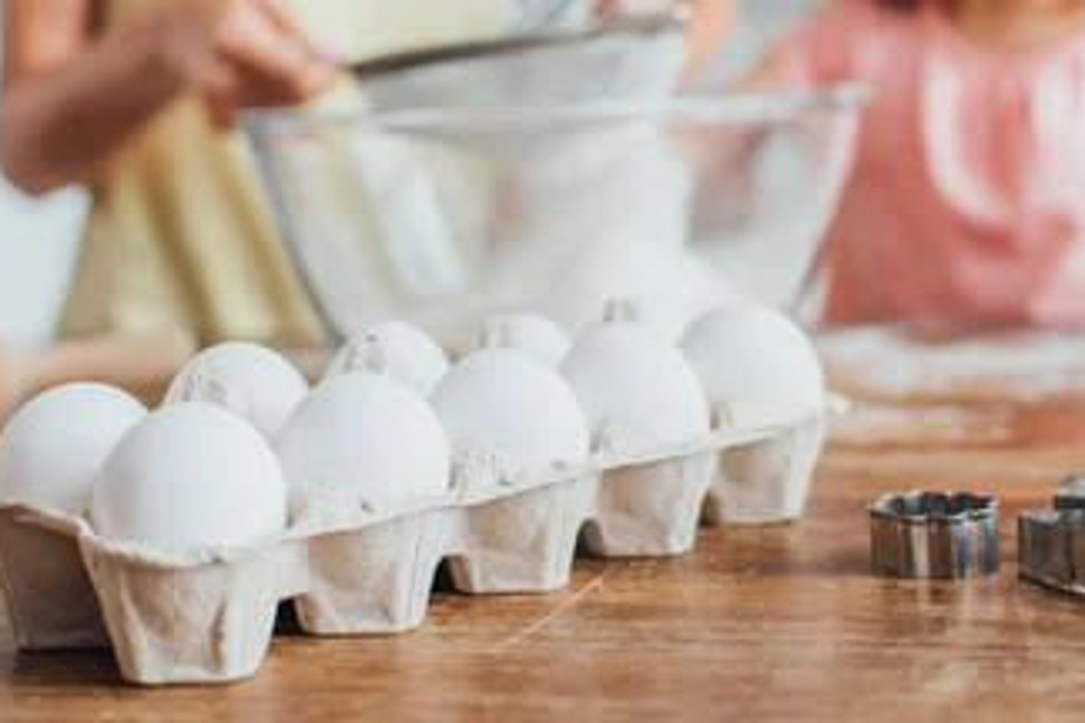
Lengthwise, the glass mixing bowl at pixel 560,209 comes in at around 8.4 inches.
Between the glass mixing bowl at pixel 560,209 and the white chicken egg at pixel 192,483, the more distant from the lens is the glass mixing bowl.
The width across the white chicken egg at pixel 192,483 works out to 1.7 inches.
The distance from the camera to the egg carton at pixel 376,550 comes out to 31.1 inches.
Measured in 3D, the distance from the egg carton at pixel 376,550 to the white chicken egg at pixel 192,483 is 2.2 inches.
